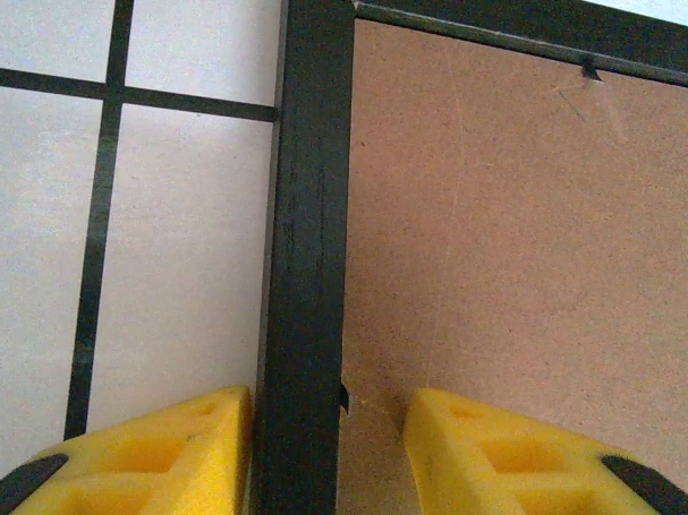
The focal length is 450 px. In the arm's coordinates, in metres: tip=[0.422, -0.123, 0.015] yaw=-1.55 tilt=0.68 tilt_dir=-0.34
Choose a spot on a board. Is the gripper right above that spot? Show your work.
Board: at (510, 221)
Where the gripper would land: (333, 408)
Gap right in the image ≈ 0.050 m
Gap up in the image ≈ 0.044 m
Image right, in the arm's axes = (cos(yaw), sin(yaw)) = (cos(-1.55), sin(-1.55)) = (0.021, -1.000)
Image up, in the arm's axes = (-sin(yaw), cos(yaw)) = (1.000, 0.021)
Move = gap right × image right + gap up × image up = 0.050 × (0.021, -1.000) + 0.044 × (1.000, 0.021) = (0.045, -0.049) m
New position = tip + move = (0.422, -0.123) + (0.045, -0.049) = (0.467, -0.172) m
Distance to move = √(0.045² + (-0.049)²) = 0.067 m
Lined up (within 0.02 m)? 0.067 ≥ 0.02, so no
